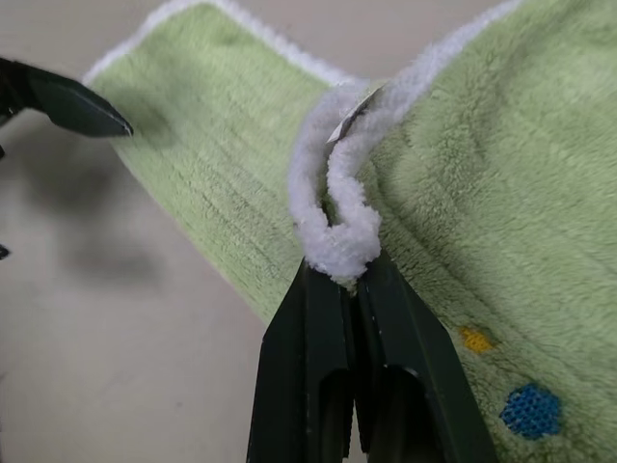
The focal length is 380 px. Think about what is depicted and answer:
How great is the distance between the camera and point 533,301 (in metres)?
0.09

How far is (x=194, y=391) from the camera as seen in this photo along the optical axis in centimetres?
14.7

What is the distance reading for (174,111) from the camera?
0.20m

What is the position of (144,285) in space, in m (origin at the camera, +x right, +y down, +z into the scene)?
(-0.075, 0.025, 0.177)

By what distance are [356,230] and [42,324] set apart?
178 millimetres

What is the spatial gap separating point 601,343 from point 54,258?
0.754 ft

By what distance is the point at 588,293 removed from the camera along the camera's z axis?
0.09 metres

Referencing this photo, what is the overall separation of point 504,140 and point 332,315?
0.08 m

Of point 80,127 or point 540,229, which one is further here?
point 80,127

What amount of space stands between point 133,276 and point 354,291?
0.14m

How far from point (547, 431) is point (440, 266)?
0.04 m

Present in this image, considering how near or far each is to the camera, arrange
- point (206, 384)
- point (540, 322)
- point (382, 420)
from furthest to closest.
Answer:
point (206, 384) > point (540, 322) > point (382, 420)

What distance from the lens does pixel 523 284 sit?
0.09 metres

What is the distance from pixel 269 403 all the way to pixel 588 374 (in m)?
0.07

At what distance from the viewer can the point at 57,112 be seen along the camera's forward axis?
182 millimetres

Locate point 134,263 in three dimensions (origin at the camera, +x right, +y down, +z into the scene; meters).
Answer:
(-0.083, 0.016, 0.185)

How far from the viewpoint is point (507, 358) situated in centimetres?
8.8

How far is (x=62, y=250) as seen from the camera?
0.20 meters

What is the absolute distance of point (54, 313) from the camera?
18.2cm

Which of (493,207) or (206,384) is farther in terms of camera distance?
(206,384)

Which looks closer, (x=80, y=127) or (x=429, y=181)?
(x=429, y=181)

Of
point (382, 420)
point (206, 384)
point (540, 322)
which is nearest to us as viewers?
point (382, 420)

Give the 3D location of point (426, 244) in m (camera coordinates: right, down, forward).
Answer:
(0.033, 0.004, 0.101)
